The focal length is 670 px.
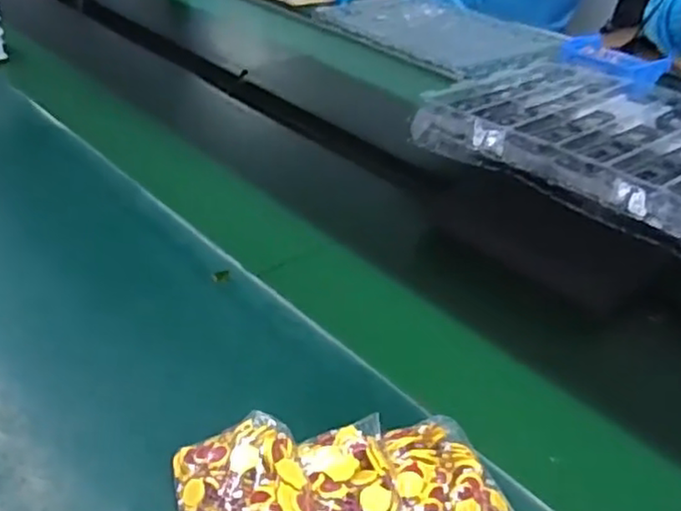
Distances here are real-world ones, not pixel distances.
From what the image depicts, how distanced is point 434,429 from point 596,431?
161mm

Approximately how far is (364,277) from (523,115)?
0.362 metres

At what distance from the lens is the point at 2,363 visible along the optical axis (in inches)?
21.86

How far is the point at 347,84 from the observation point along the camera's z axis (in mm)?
1063

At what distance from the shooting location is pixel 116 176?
0.812 metres

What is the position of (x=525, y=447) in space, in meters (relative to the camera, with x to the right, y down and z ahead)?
(0.147, 0.162, 0.581)

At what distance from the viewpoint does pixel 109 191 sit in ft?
2.589

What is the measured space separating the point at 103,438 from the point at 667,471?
45.4 cm

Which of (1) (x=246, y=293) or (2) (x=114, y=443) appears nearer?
(2) (x=114, y=443)

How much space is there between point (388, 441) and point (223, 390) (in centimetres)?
15.2

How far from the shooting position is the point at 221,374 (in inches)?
23.05

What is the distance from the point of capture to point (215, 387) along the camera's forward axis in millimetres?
572

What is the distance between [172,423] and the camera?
0.534 m

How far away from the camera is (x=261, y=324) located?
0.633 metres

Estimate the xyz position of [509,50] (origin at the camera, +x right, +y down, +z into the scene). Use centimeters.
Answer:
(27.0, -34.0, 134.2)

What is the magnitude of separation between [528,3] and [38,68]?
5.246ft

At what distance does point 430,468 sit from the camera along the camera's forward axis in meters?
0.493

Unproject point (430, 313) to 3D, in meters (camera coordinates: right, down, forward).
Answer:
(0.084, 0.063, 0.708)

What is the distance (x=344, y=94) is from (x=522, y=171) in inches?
11.90
